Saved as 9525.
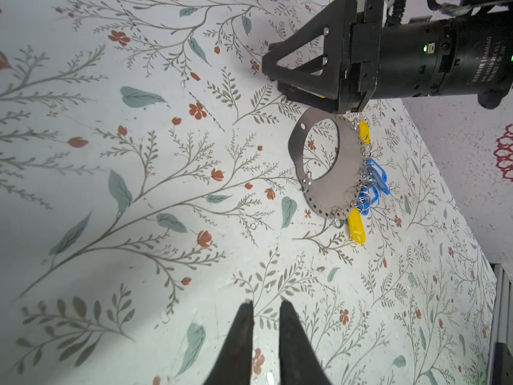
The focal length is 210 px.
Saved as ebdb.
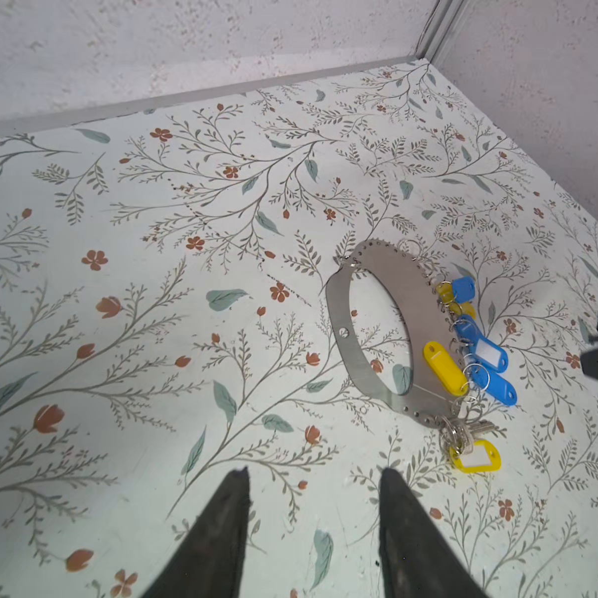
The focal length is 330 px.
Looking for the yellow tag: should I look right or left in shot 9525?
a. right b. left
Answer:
a
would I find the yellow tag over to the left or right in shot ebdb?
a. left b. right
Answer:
b
